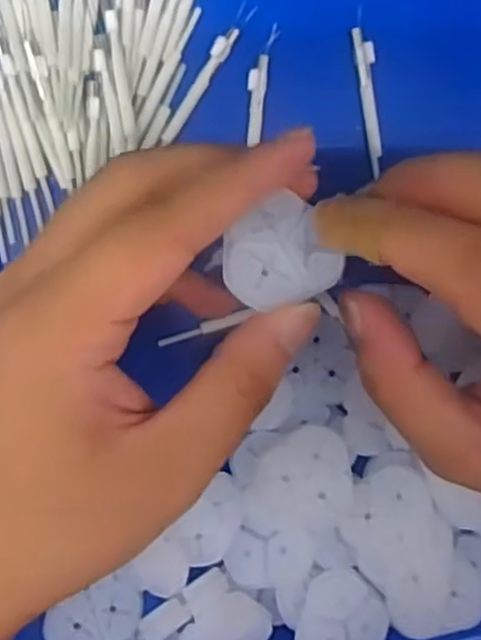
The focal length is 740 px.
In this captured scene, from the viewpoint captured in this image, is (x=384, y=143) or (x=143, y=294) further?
(x=384, y=143)

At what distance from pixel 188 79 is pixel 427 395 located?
15.3 cm

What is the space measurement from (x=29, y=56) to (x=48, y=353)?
137mm

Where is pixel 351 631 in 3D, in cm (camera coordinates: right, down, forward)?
(4.3, 12.0, 29.3)

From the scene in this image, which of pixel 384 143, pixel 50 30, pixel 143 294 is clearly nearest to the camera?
pixel 143 294

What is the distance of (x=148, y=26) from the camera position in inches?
11.03

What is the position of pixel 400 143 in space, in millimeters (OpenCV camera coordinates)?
(66, -73, 301)

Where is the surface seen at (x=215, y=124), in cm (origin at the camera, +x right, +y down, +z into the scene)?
(-1.0, -7.8, 29.0)

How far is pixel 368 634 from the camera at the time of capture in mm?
294

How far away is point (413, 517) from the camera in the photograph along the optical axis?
28.6 centimetres

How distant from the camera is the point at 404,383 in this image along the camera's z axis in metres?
0.225

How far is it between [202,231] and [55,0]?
0.451 ft

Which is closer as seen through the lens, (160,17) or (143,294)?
(143,294)

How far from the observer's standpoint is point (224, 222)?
7.79 inches

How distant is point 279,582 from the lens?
0.292 m

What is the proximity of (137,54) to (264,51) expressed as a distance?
0.163ft

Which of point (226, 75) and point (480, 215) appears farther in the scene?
point (226, 75)

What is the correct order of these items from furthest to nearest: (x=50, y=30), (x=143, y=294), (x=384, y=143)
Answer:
(x=384, y=143) > (x=50, y=30) > (x=143, y=294)

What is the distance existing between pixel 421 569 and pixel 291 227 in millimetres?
151

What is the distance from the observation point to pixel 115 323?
18.8 centimetres

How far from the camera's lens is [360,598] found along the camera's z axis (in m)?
0.293

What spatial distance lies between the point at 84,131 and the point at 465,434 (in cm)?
17.6

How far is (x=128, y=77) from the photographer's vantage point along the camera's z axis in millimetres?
276
